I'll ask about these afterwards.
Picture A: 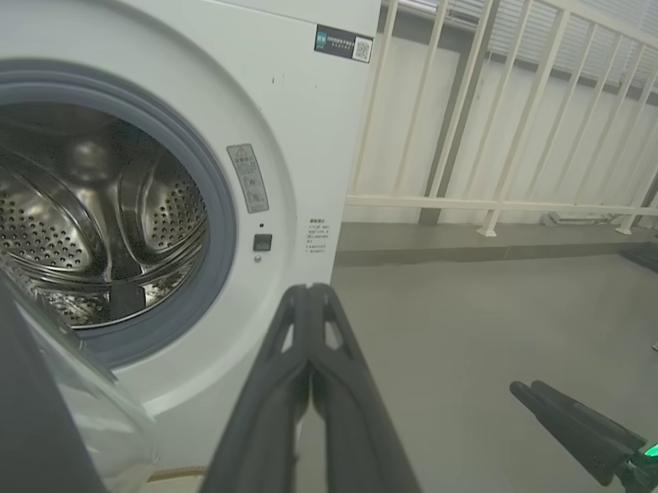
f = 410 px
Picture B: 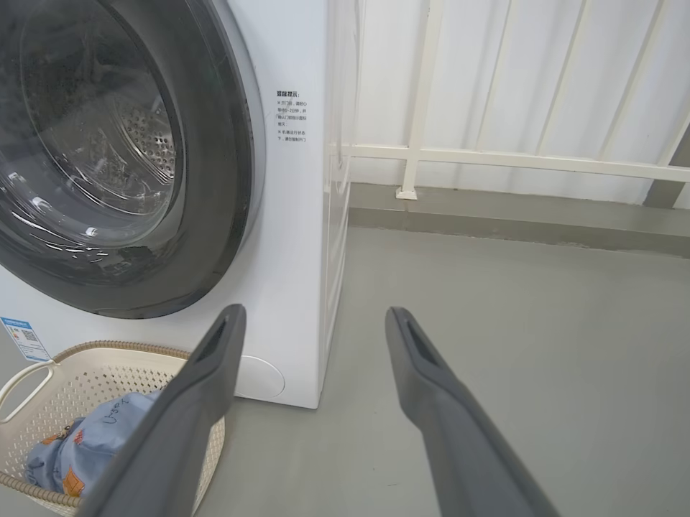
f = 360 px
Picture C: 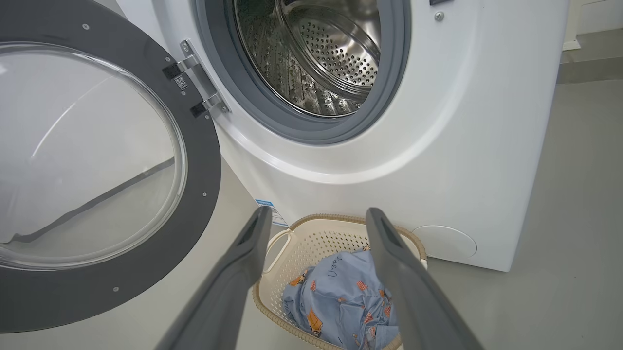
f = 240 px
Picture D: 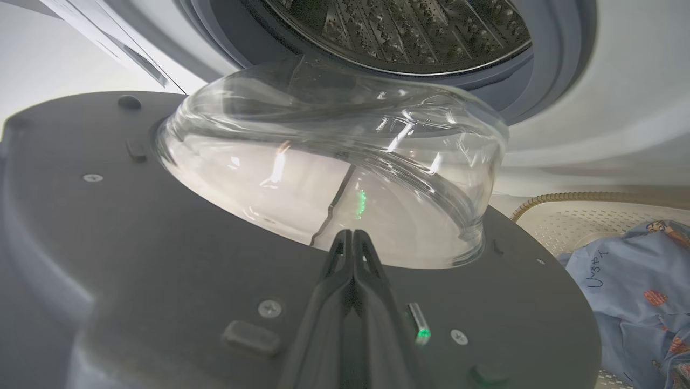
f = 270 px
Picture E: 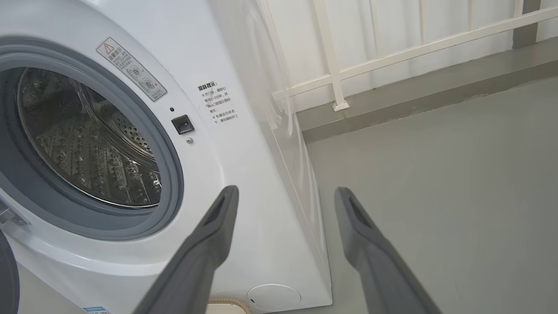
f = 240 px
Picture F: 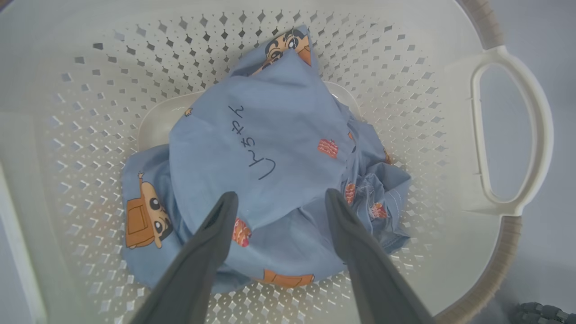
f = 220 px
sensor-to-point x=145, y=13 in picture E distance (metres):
0.23
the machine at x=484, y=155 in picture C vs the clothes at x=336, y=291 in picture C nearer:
machine
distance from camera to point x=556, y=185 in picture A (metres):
1.98
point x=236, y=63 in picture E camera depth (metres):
0.26
